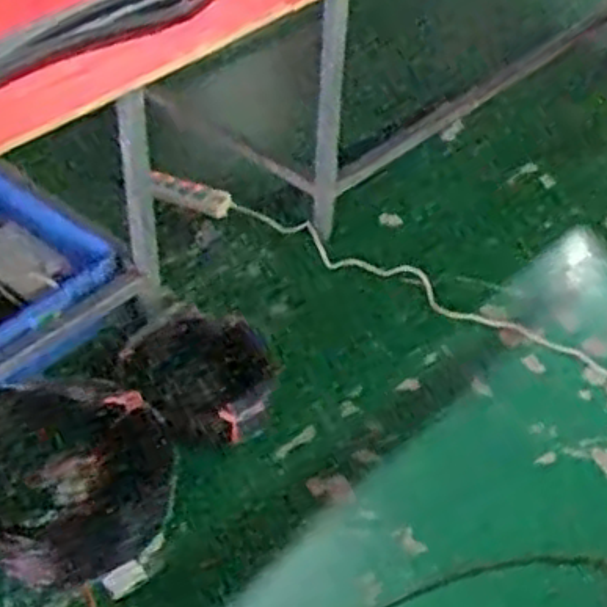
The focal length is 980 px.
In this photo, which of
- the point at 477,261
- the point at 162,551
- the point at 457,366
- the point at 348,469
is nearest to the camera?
the point at 162,551

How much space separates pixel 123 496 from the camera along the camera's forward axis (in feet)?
6.007

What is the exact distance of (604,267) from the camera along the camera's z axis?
2.535 m

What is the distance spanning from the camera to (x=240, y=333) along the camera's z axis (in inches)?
83.32

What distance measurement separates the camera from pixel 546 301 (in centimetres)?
242.3

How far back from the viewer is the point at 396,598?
169.7 cm

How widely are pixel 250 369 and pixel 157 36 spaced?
73.8cm

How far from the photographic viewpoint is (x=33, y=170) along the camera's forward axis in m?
2.232

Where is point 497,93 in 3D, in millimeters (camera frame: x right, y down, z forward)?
(557, -603, 2796)

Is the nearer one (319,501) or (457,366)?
(319,501)

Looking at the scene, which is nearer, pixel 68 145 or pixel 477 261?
pixel 68 145

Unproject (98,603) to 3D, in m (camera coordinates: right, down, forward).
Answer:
(-0.353, 0.513, 1.682)

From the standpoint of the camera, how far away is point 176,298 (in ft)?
7.007

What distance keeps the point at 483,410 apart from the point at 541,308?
1.627ft

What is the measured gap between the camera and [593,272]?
246.8cm

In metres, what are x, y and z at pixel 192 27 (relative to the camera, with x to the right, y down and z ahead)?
(-0.200, -0.495, 1.724)

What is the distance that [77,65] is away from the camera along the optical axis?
1.553 meters

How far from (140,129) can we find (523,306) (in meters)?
1.015

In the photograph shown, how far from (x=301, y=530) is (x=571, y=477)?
21.18 inches

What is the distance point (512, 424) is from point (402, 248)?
1.901 ft

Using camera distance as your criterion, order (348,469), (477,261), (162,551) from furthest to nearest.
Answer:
(477,261), (348,469), (162,551)

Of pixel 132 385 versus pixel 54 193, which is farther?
pixel 54 193

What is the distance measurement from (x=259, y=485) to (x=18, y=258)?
858 millimetres
